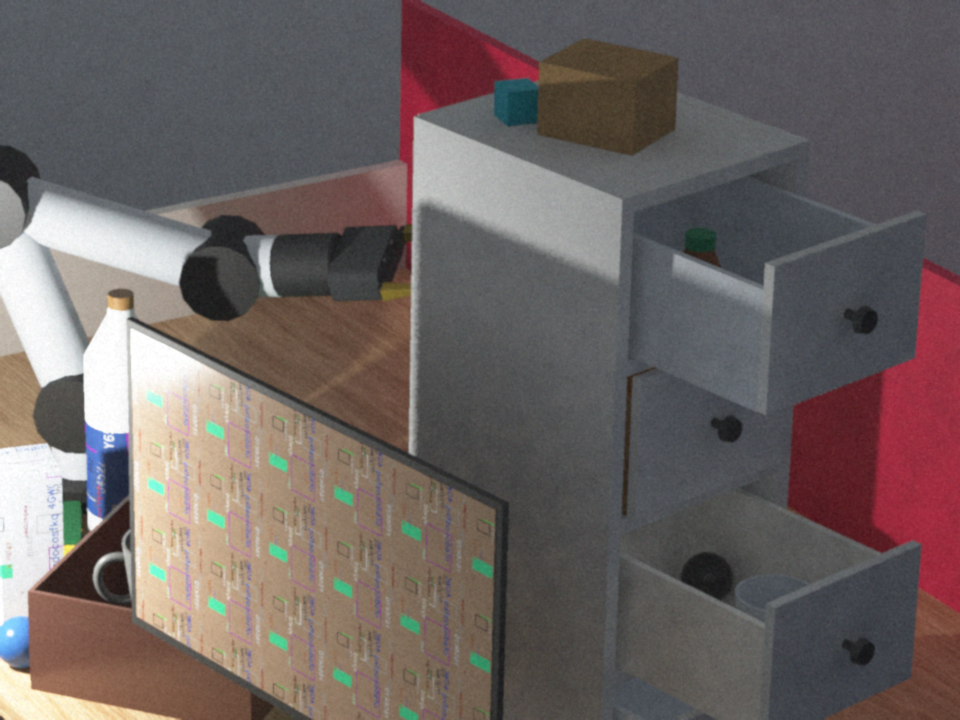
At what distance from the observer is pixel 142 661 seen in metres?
3.792

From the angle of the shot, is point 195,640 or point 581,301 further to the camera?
point 195,640

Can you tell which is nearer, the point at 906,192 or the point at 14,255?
the point at 14,255

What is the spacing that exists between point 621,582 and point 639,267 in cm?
33.8

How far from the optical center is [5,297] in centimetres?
418.4

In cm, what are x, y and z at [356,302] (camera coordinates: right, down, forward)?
(-17.0, -7.9, 487.7)

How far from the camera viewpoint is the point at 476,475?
3.591 metres

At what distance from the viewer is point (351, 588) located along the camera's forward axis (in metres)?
3.444

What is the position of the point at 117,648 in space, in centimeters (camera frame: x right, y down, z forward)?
(-38.8, 30.9, 379.7)

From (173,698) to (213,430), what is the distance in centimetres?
38.6

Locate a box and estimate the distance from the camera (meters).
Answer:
(607,96), 3.420 meters

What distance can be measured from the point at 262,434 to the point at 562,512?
306 mm

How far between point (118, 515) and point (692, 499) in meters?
0.777

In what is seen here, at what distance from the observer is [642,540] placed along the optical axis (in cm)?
365.4

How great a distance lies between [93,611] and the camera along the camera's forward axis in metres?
3.789

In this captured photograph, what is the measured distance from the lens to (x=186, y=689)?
12.420 feet

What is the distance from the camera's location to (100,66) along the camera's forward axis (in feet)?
23.251

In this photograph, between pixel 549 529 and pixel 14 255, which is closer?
pixel 549 529
